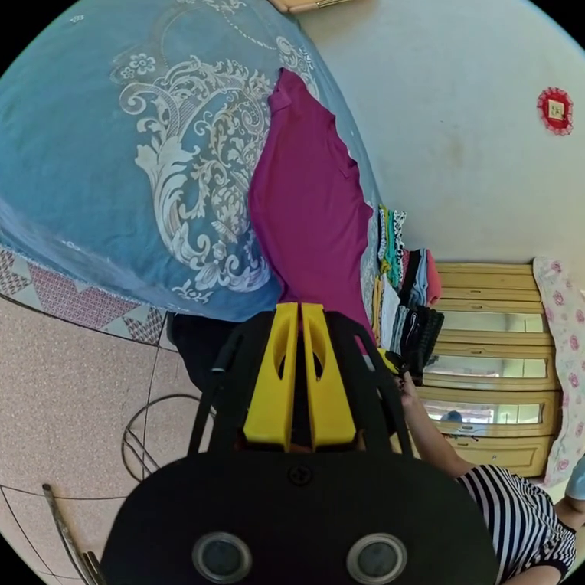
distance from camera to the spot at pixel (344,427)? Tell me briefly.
I'd say 59 mm.
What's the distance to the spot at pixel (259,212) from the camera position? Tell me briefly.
The spot at pixel (259,212) sits about 292 mm away.
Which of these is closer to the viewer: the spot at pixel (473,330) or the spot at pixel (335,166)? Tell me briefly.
I'd say the spot at pixel (335,166).
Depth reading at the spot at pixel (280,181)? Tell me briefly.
351 mm, roughly.
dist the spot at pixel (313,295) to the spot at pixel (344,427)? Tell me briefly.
Somewhere around 390 mm.
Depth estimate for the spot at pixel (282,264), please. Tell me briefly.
I'd estimate 330 mm.
